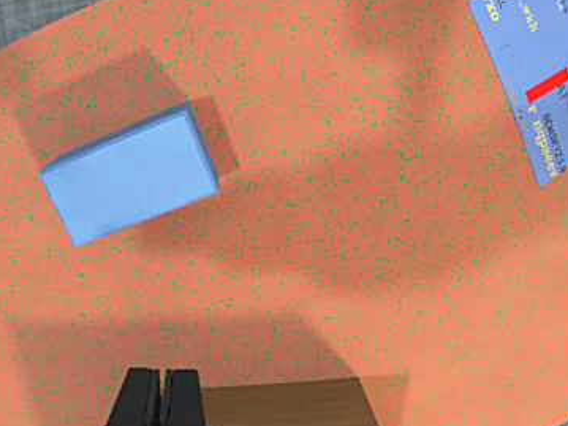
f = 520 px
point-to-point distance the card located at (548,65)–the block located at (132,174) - 6.7 in.
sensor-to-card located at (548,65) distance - 7.6 in.
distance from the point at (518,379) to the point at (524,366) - 0.3 in.
